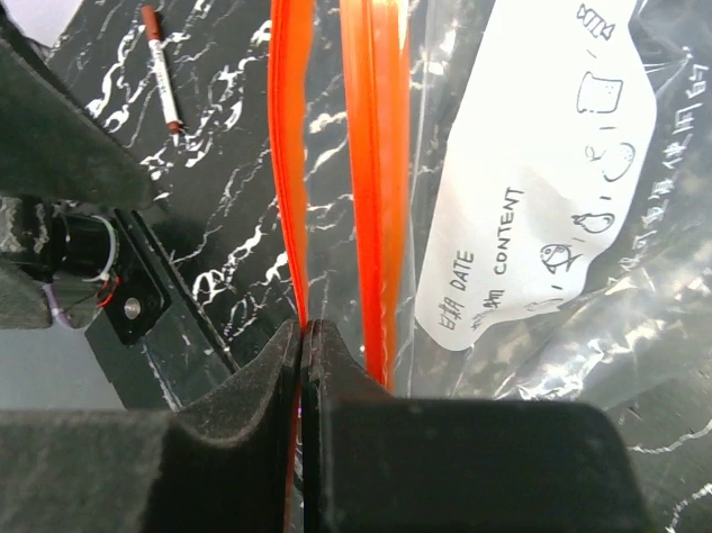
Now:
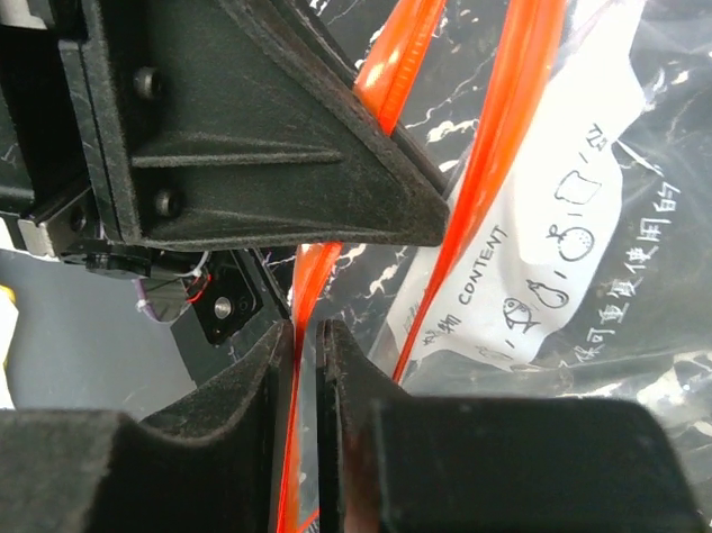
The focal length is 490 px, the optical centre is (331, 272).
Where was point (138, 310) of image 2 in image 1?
[53, 319]
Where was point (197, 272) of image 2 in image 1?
[105, 276]
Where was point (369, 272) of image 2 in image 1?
[265, 260]
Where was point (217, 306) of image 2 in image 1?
[127, 307]
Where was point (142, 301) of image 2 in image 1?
[55, 310]
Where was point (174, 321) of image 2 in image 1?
[88, 326]
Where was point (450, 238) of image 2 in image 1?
moved
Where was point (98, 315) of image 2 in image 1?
[11, 329]
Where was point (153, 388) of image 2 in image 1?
[72, 395]
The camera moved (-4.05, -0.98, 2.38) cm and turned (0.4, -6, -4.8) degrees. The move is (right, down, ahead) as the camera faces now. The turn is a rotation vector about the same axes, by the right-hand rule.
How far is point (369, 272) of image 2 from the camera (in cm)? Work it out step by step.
In image 1: (265, 260)
Lens distortion: small
With the camera's turn undone = (265, 260) rotated by (-0.4, 6, 4.8) degrees = (318, 260)
Parallax in x = 318 − 369 = -51 px
Pixels from centre = 318 − 331 = -13 px
Depth = (focal length × move right − pixels from centre × move ahead) ÷ parallax = (490 × (-4.05) − (-13) × 2.38) ÷ (-51) = (-1984.5 − (-30.94)) ÷ (-51) = -1953.56 ÷ (-51) = 38.3 cm
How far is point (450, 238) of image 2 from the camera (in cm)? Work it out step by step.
In image 1: it moved, so can't triangulate
Depth by eye ≈ 13.3 cm
